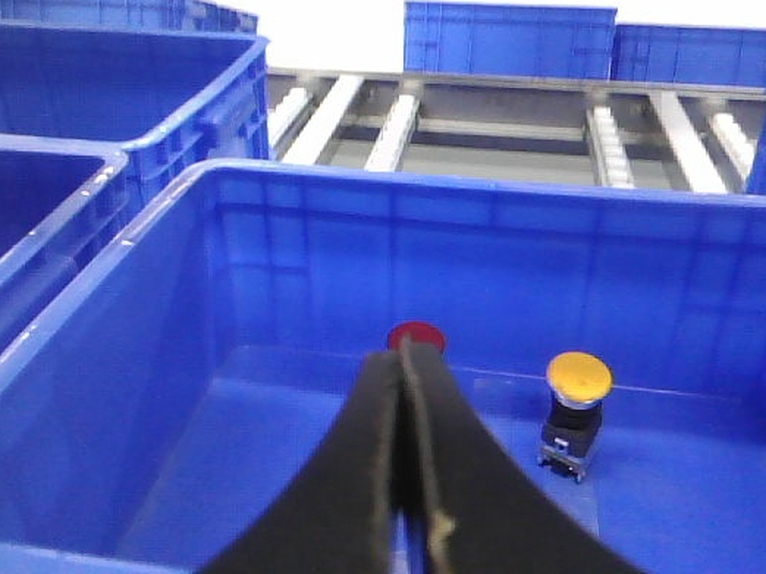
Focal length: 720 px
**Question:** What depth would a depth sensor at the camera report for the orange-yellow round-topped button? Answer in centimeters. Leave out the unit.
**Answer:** 44

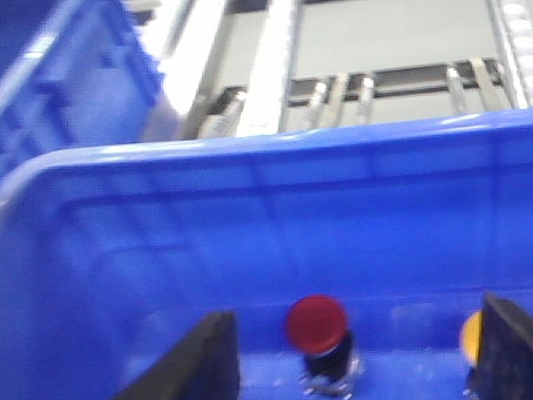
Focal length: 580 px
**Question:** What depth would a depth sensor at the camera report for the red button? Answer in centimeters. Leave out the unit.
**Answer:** 35

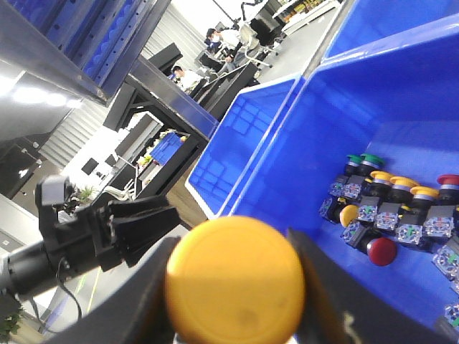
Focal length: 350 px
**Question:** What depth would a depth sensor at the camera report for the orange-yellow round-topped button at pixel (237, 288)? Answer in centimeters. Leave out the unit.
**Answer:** 9

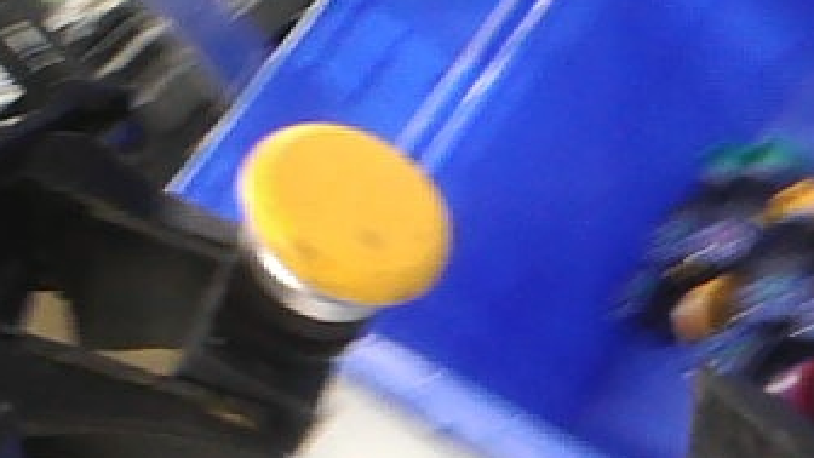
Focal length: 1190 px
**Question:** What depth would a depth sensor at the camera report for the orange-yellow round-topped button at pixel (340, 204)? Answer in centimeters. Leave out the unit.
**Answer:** 20

